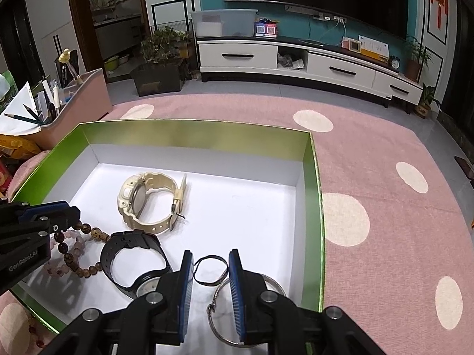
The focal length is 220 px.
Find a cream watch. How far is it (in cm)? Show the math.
Position in the image: (132, 197)
Endpoints: (117, 201), (182, 205)
Size in pixels = sqrt((182 - 117)**2 + (205 - 201)**2) = 65 px
Actual size ~ 6.2 cm
Depth = focal length * actual size / size in pixels = 220 * 6.2 / 65 = 21.0 cm
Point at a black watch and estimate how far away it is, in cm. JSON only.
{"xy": [132, 239], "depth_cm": 18.8}
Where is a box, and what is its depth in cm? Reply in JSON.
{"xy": [253, 191], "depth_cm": 22.9}
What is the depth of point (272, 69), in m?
1.39
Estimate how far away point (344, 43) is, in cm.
120.9
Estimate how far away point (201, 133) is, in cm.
20.7
